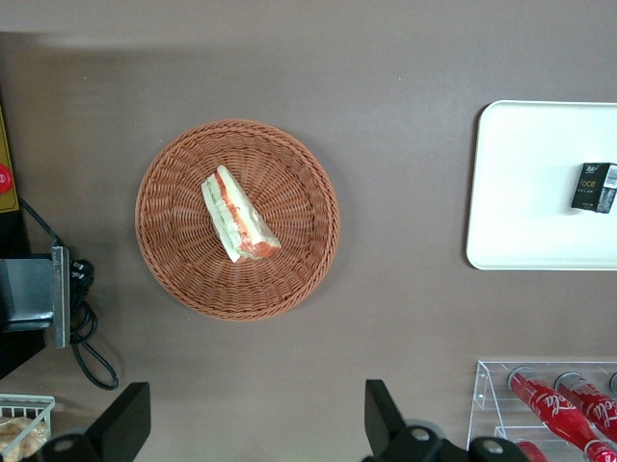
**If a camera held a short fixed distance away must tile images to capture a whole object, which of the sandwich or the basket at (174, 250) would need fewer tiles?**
the sandwich

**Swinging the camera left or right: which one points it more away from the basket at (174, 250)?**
right

